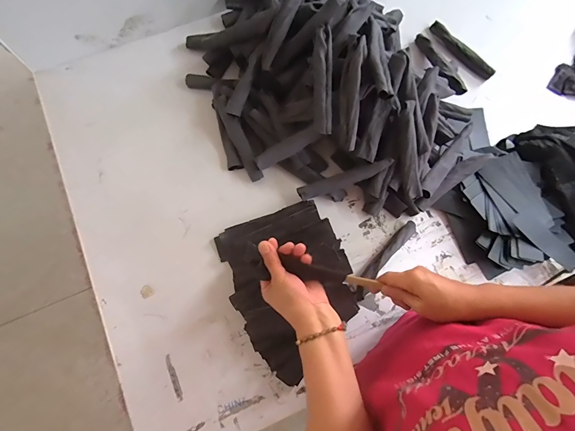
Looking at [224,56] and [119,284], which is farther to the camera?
[224,56]

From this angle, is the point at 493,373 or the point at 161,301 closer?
the point at 493,373

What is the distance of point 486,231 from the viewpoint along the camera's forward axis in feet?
2.084

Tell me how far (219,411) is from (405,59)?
69.7 cm

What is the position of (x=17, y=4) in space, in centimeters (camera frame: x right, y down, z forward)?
(-53.1, -41.4, 64.6)

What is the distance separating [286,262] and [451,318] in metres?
0.226

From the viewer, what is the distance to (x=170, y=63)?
2.471ft

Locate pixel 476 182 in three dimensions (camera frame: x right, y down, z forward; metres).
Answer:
(0.385, -0.068, 0.670)

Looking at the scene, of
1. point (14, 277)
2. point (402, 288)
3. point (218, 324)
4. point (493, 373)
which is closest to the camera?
point (493, 373)

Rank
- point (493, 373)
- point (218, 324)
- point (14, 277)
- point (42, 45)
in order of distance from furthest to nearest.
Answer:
1. point (14, 277)
2. point (42, 45)
3. point (218, 324)
4. point (493, 373)

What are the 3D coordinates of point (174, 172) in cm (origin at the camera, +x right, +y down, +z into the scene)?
(-23.7, -9.0, 69.4)

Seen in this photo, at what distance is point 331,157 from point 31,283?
137.0 centimetres

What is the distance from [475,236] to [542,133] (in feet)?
0.945

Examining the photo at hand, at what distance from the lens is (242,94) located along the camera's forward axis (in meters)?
0.668

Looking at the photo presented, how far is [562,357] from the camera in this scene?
24.8 centimetres

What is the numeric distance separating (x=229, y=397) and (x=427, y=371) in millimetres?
387

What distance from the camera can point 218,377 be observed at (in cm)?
59.5

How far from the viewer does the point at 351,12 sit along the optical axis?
0.600 m

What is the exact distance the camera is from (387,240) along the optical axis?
666 mm

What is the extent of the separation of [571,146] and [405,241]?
38.5 centimetres

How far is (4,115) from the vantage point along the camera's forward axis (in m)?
1.436

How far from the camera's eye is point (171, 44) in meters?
0.767

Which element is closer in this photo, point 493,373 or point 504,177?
point 493,373
